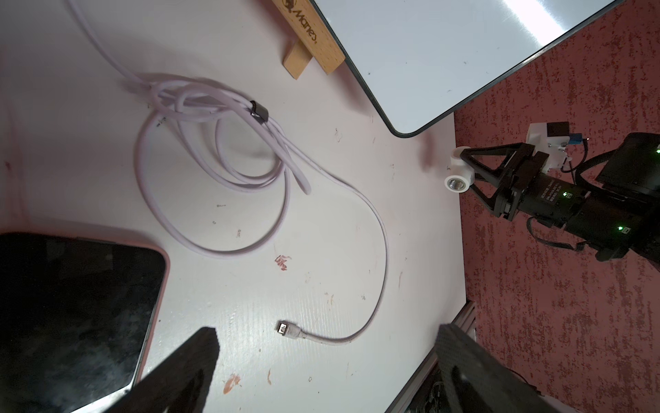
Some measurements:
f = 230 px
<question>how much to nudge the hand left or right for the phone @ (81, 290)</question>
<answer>Left 0.127 meters.</answer>
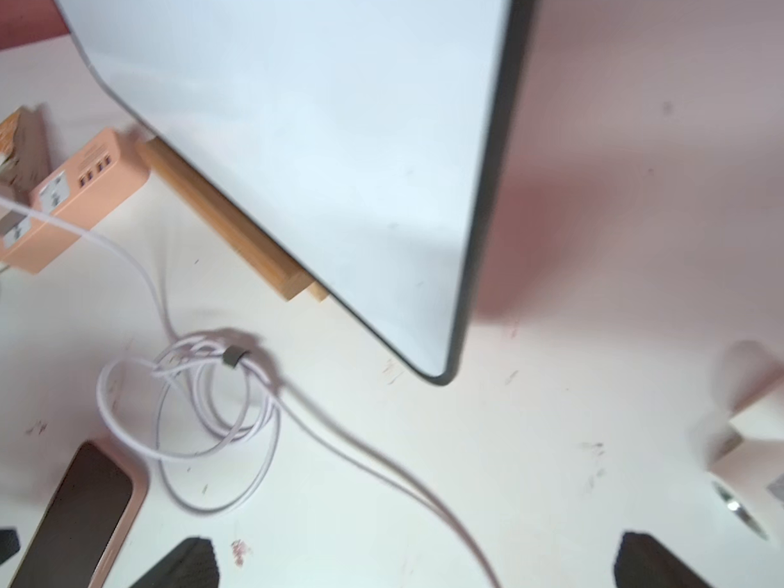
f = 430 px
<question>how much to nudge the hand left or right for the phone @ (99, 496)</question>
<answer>Left 0.238 meters.</answer>
